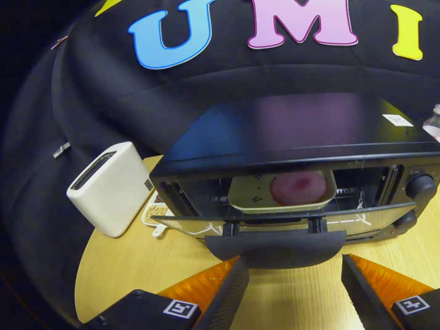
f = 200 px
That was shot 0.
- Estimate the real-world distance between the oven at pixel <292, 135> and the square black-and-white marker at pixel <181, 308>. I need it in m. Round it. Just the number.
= 0.18
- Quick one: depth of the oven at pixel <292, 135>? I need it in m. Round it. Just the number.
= 0.18
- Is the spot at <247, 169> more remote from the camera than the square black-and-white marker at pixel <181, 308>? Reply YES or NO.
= YES
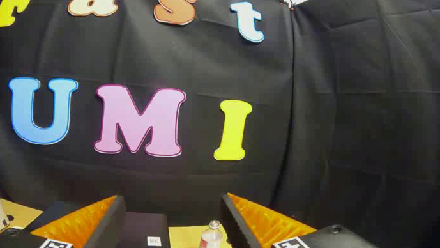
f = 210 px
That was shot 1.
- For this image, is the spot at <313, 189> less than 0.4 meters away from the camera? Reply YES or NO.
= NO
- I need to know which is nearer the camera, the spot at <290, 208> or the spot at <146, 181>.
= spot at <146, 181>
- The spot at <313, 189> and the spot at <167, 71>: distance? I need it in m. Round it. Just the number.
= 0.93
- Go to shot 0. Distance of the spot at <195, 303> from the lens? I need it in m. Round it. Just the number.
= 0.08
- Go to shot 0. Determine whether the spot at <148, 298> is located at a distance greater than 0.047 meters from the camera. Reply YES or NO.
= YES
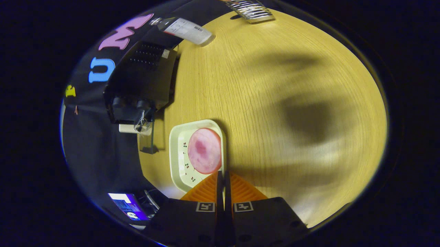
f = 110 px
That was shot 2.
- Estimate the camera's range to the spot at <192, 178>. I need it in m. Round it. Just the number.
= 0.20
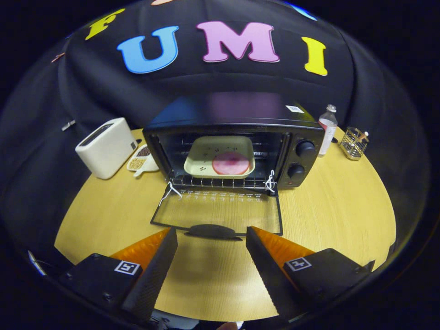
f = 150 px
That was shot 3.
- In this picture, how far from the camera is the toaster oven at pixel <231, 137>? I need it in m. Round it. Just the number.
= 0.37
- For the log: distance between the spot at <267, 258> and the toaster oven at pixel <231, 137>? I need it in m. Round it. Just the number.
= 0.32
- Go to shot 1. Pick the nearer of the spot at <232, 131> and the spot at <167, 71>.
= spot at <167, 71>
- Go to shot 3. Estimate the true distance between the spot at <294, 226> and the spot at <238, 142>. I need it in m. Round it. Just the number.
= 0.25
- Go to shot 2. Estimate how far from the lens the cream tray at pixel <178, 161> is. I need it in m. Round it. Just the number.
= 0.23
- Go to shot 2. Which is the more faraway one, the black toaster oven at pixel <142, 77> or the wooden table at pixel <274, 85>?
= black toaster oven
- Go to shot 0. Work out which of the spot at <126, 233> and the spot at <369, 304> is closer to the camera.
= spot at <369, 304>
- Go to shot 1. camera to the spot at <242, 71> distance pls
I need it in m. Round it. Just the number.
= 0.94
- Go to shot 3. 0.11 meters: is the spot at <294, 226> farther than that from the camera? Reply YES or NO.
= YES
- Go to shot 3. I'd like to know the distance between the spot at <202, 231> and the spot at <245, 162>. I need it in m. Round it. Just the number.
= 0.18
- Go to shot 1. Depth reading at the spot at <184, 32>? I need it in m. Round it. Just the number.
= 0.82
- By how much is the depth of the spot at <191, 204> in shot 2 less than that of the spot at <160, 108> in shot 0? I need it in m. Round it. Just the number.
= 0.68
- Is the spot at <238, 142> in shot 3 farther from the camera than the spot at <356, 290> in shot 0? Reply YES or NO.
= YES
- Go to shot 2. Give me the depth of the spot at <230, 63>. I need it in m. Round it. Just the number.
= 0.16
